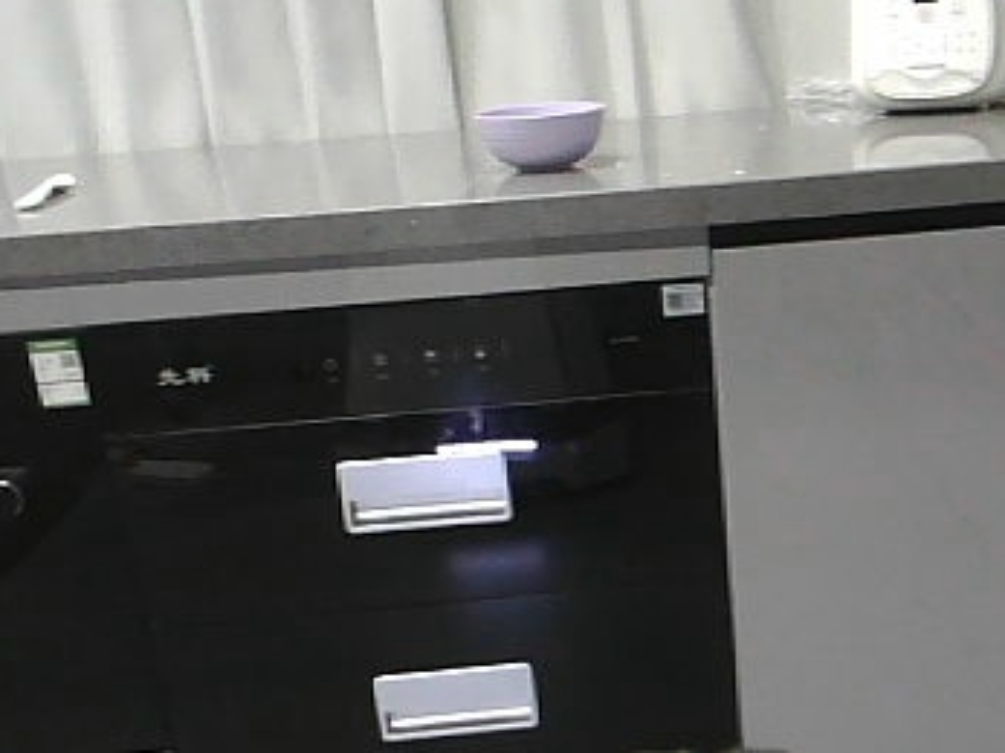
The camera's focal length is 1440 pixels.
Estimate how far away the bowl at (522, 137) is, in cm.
142.8
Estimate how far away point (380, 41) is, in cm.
186.5
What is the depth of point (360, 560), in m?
1.449
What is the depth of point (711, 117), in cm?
183.5
